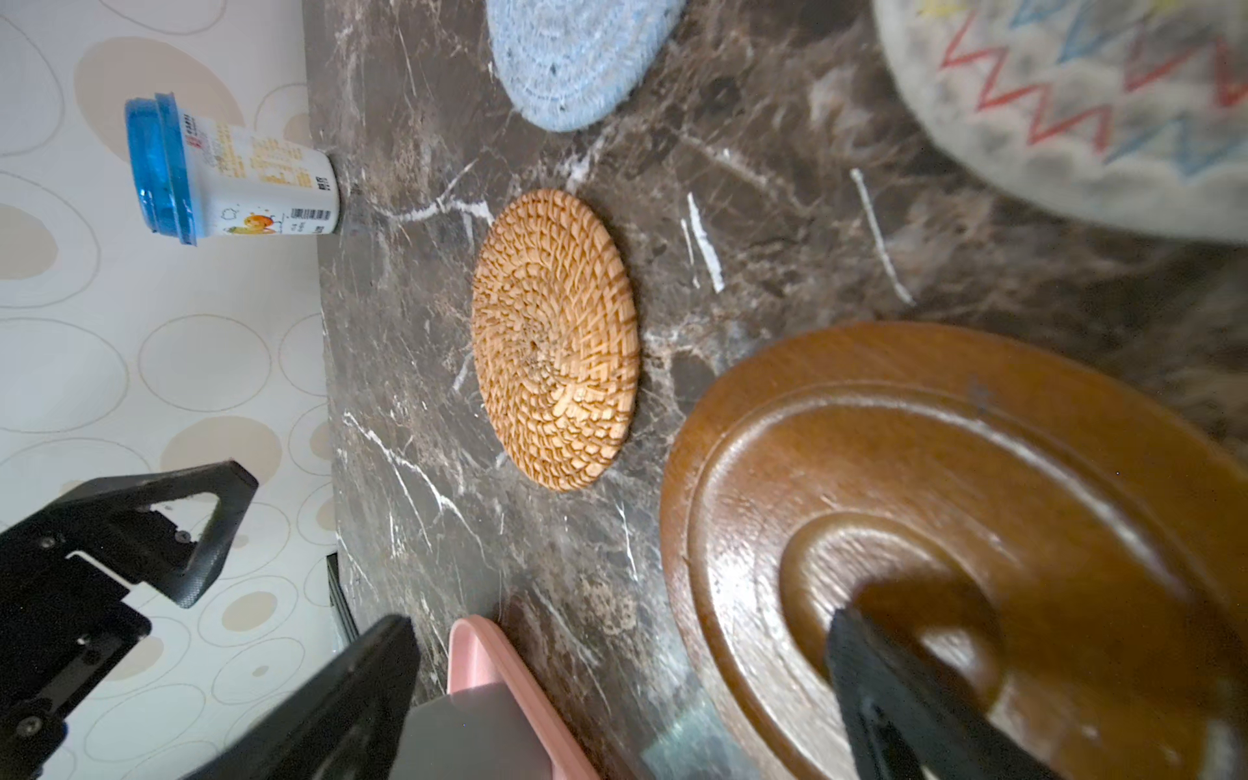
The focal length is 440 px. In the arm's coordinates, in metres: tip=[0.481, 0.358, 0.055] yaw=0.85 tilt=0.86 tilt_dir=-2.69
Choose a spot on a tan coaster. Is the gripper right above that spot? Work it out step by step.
Tan coaster: at (552, 290)
Going straight down, the gripper lands at: (704, 576)
Error right in the picture ≈ -0.072 m
Error up in the picture ≈ 0.071 m
Picture right, in the arm's axes = (cos(yaw), sin(yaw)) = (cos(0.85), sin(0.85)) = (0.660, 0.751)
Picture up, in the arm's axes = (-sin(yaw), cos(yaw)) = (-0.751, 0.660)
Move = error right * picture right + error up * picture up = -0.072 * (0.660, 0.751) + 0.071 * (-0.751, 0.660) = (-0.101, -0.007) m
New position = tip + move = (0.481, 0.358) + (-0.101, -0.007) = (0.380, 0.351) m
Distance to move = sqrt((-0.101)^2 + (-0.007)^2) = 0.101 m
Lined up (within 0.02 m)? 0.101 >= 0.02, so no
